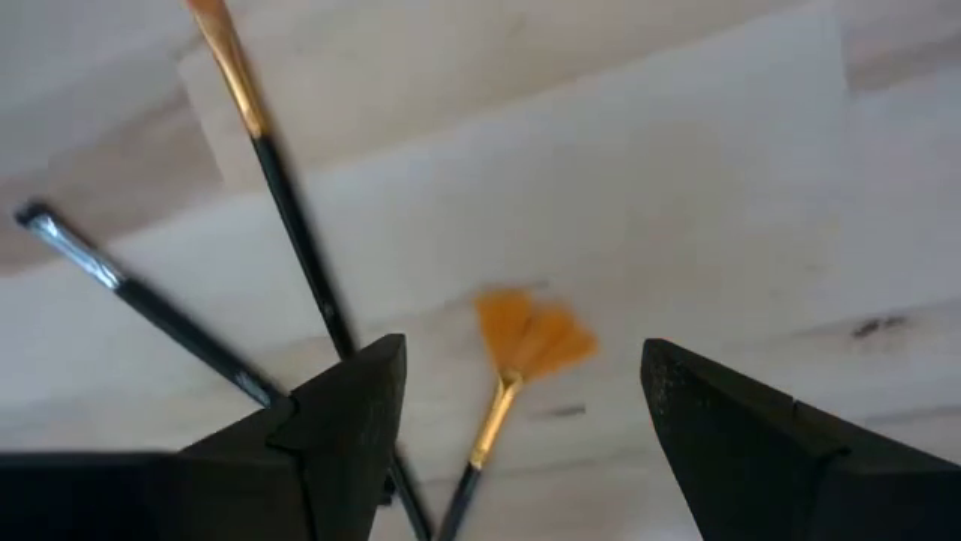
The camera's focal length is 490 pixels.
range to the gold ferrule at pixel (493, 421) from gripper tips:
0.04 meters
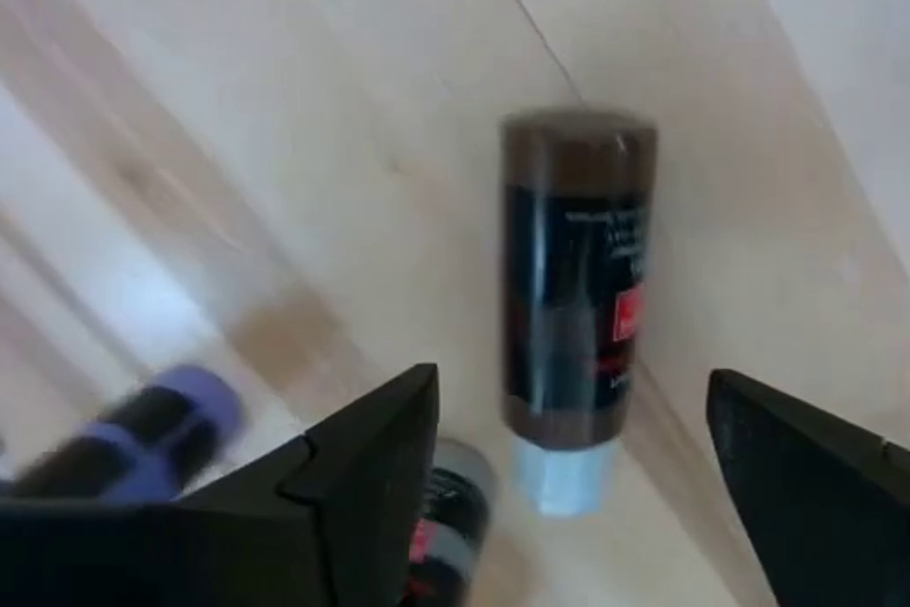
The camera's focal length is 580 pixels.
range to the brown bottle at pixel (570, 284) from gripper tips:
0.02 meters
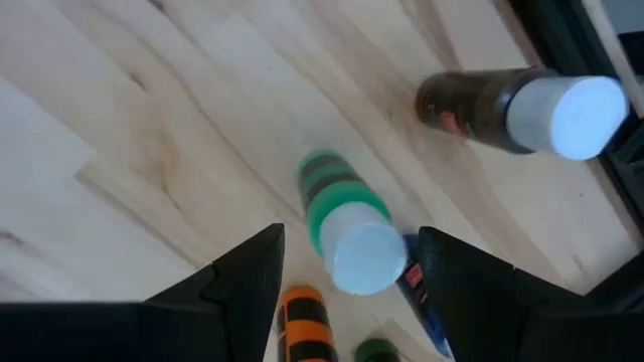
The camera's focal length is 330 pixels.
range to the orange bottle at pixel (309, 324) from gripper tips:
0.10 meters
